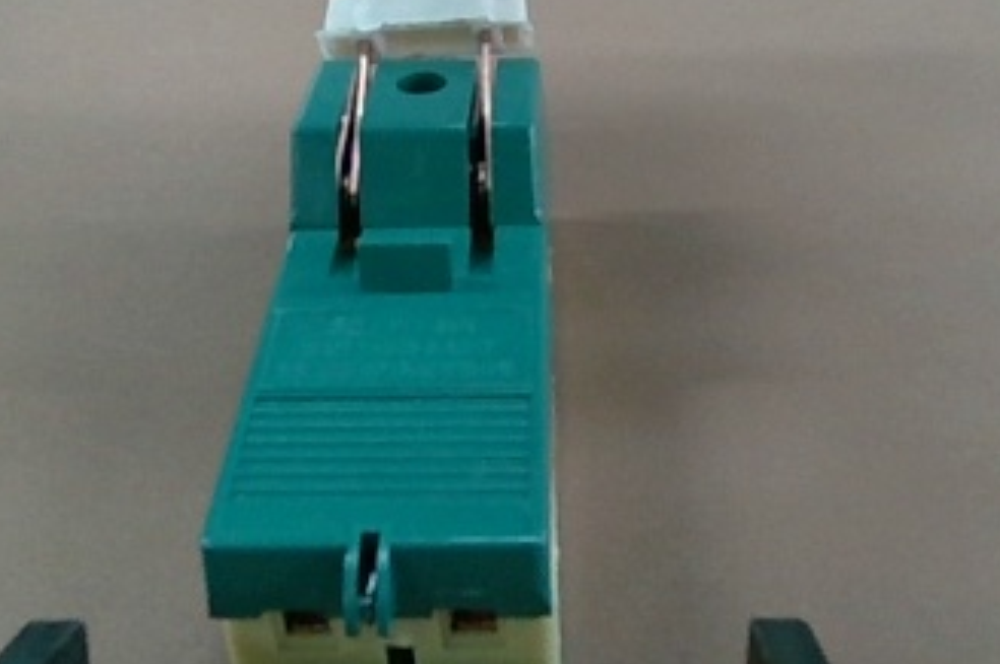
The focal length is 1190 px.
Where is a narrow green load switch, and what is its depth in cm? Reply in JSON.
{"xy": [379, 552], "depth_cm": 14.2}
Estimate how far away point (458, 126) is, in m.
0.191
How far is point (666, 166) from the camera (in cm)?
27.3
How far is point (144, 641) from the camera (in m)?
0.165
